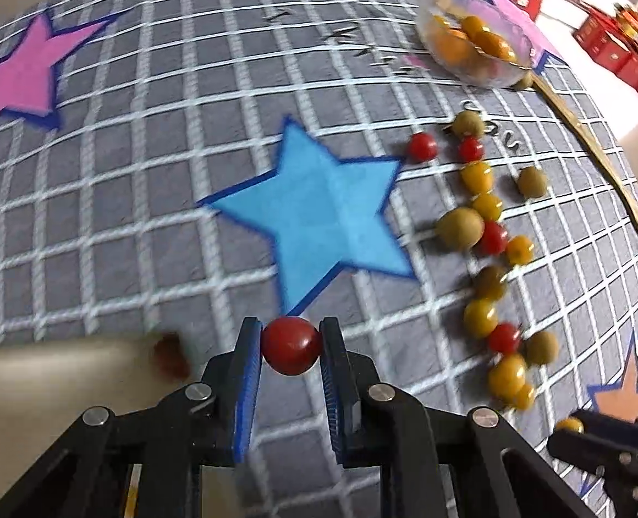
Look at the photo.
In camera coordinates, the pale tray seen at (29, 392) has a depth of 13.4 centimetres.
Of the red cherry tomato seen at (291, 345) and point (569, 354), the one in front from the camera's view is the red cherry tomato seen at (291, 345).
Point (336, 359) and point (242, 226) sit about 11.6 centimetres from each other.
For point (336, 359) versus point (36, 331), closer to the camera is point (336, 359).
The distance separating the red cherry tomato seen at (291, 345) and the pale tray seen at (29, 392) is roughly 16.9 centimetres.
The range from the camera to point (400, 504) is 4.7 centimetres.
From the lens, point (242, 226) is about 18.8 centimetres away.
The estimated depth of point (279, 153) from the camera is 20.6 centimetres.
